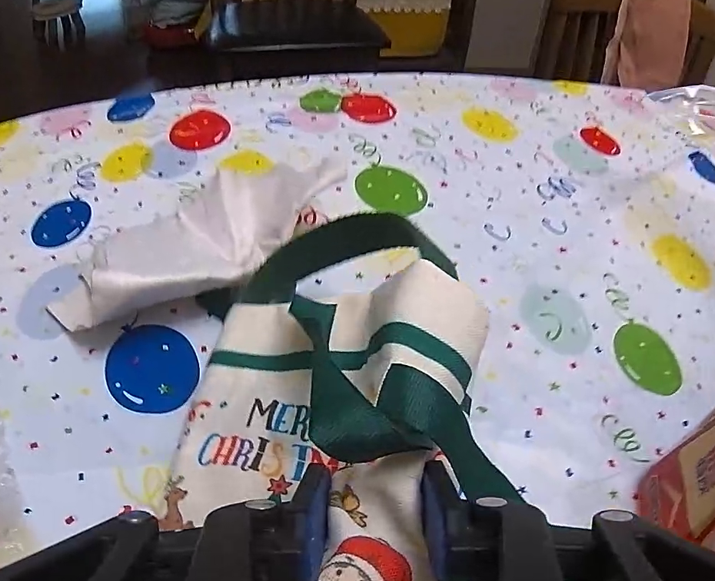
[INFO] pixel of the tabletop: (x=533, y=257)
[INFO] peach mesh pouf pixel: not in frame
